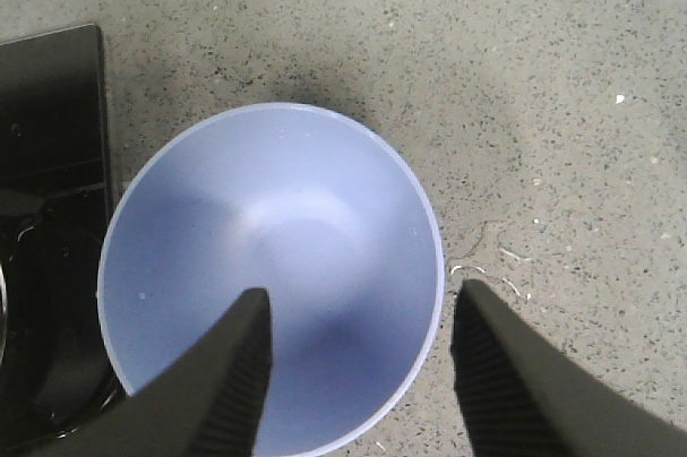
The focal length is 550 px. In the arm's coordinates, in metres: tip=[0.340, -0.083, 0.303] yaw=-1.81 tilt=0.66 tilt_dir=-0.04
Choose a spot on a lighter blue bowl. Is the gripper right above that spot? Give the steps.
Lighter blue bowl: at (283, 197)
Where the gripper would land: (413, 329)
Offset right in the picture ≈ -0.070 m
Offset up in the picture ≈ 0.073 m
Picture right, in the arm's axes = (cos(yaw), sin(yaw)) = (cos(-1.81), sin(-1.81)) = (-0.237, -0.972)
Picture up, in the arm's axes = (-sin(yaw), cos(yaw)) = (0.972, -0.237)
Move = offset right * picture right + offset up * picture up = -0.070 * (-0.237, -0.972) + 0.073 * (0.972, -0.237) = (0.088, 0.051) m
Goal = tip + move = (0.340, -0.083) + (0.088, 0.051) = (0.428, -0.032) m
Length of the move = sqrt(0.088^2 + 0.051^2) = 0.102 m
Lined up (within 0.02 m)? 0.102 >= 0.02, so no
